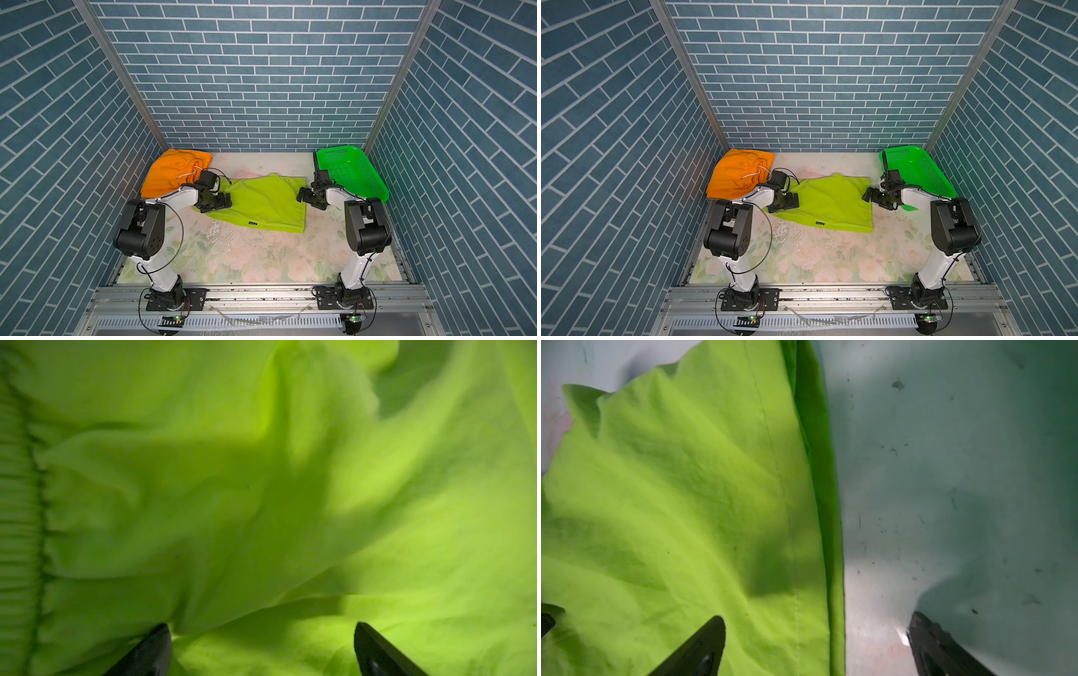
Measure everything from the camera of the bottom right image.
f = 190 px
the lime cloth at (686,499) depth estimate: 112 millimeters
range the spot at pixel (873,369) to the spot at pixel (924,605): 113 millimeters
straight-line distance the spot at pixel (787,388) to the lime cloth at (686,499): 83 millimeters
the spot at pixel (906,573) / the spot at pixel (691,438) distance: 137 millimeters
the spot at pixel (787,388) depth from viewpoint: 95 millimeters
